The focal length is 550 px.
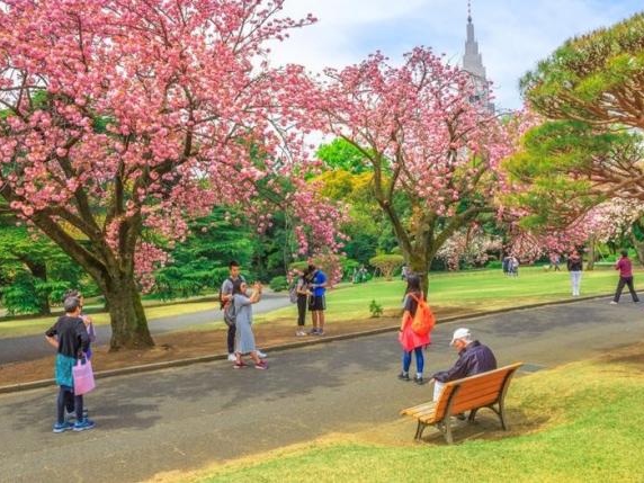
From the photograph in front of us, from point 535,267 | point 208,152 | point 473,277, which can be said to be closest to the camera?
point 208,152

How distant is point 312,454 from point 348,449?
40 cm

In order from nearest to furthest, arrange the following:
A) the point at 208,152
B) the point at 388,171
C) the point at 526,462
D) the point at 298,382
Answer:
1. the point at 526,462
2. the point at 298,382
3. the point at 208,152
4. the point at 388,171

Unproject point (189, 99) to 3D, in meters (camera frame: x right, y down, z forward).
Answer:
(-2.78, -2.98, 11.50)

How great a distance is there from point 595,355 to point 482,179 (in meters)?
9.42

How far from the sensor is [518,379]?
9.16 metres

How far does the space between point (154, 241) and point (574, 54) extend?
21.2 m

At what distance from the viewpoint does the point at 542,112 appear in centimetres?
998

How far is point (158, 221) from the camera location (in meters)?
16.0

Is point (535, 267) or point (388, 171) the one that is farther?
point (535, 267)

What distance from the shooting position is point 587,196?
33.4 feet

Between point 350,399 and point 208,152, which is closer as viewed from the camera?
point 350,399

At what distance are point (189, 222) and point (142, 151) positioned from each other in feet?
67.1

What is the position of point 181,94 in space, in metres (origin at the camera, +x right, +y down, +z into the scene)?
(-3.03, -3.18, 11.80)

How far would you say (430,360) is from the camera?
36.8ft

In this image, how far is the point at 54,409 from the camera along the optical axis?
8621 millimetres

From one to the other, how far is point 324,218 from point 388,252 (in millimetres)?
39411

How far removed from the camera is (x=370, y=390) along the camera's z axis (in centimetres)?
906

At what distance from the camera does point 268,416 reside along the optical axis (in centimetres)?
780

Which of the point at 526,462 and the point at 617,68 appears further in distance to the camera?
the point at 617,68

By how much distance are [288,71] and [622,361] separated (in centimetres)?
918

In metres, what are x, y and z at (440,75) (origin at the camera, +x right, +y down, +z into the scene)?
(3.97, -5.53, 18.33)

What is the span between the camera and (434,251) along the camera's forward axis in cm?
1875
